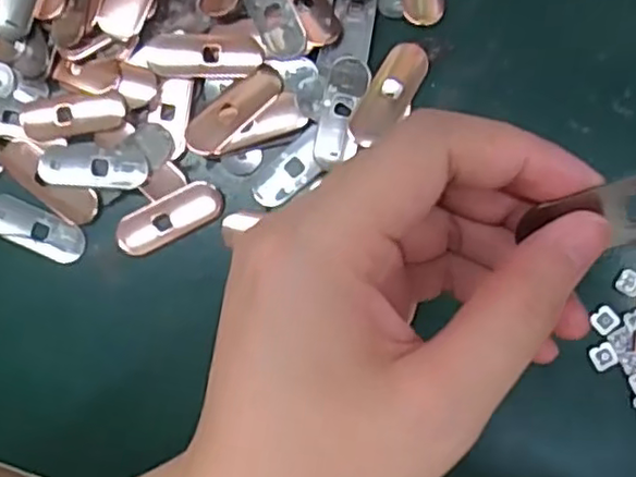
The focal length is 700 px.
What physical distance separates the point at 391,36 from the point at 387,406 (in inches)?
8.39

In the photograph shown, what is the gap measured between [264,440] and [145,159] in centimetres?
19.4

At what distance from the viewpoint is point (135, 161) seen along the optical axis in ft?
1.036

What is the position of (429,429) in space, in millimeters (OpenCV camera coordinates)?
(23, 39, 141)

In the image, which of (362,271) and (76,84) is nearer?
(362,271)

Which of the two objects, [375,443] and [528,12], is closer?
[375,443]

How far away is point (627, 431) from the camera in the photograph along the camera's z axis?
296 millimetres

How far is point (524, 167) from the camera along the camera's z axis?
0.494 ft

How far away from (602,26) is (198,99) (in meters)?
0.182

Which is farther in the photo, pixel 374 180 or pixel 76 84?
pixel 76 84

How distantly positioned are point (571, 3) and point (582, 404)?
0.578 ft

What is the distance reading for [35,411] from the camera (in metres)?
0.321

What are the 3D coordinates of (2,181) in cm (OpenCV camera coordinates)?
(-14.5, -2.6, 32.8)

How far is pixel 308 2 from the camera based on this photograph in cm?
31.5

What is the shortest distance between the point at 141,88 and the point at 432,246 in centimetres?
18.9

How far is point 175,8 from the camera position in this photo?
31.7 centimetres

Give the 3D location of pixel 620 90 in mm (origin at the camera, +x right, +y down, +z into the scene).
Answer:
(132, -64, 303)

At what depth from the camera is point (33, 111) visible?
0.326 m

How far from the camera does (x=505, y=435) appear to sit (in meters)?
0.306

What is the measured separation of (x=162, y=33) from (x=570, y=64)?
18.1 cm

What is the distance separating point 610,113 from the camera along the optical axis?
0.993 feet
